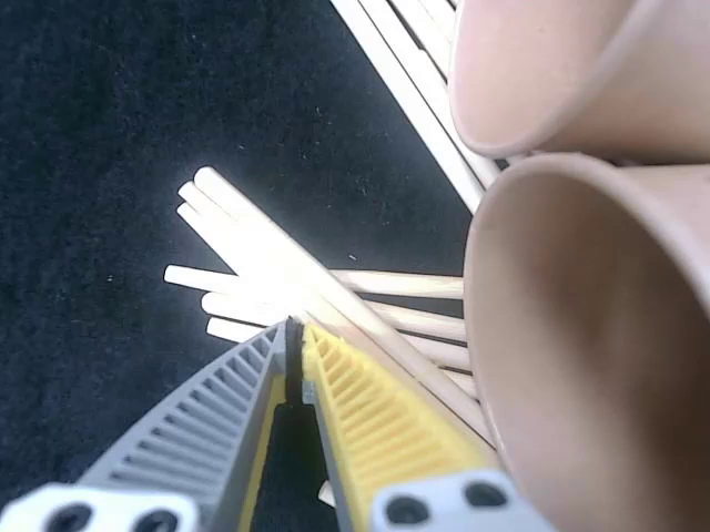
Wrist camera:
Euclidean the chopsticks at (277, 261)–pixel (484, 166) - 6.7 cm
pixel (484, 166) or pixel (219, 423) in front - pixel (219, 423)
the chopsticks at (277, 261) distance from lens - 15.2 cm
